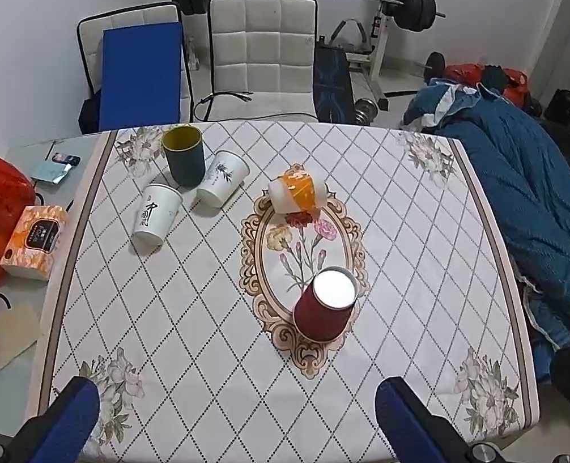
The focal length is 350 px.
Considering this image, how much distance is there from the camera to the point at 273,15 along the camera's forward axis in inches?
43.94

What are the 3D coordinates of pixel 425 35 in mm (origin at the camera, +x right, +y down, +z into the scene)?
(1133, -1542, 2213)

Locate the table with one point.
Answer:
[431,404]

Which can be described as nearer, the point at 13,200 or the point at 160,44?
the point at 13,200

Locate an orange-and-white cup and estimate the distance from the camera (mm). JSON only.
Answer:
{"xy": [296, 193], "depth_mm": 580}

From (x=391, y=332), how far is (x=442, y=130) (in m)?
1.497

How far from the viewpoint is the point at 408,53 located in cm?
238.0

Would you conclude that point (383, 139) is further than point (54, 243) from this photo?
Yes

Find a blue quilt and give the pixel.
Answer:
[555, 228]

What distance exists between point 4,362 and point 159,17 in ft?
3.983

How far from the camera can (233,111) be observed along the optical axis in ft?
4.211

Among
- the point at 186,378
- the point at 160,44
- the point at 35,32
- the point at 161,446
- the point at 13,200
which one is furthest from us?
the point at 160,44

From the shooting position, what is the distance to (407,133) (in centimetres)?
80.7

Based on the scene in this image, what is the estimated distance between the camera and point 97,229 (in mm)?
578

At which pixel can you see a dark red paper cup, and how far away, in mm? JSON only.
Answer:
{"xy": [324, 309], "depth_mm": 429}

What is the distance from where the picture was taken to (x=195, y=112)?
1300mm

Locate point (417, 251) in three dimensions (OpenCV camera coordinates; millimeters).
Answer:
(248, 32, 611)

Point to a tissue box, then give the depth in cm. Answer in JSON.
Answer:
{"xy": [34, 241], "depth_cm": 49.3}

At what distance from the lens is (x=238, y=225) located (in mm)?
609

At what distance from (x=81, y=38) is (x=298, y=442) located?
1.458 metres

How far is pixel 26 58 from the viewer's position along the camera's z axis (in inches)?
28.45

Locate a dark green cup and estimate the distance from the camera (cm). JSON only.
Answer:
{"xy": [183, 156], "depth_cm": 57.7}

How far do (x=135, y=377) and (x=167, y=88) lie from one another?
40.00 inches
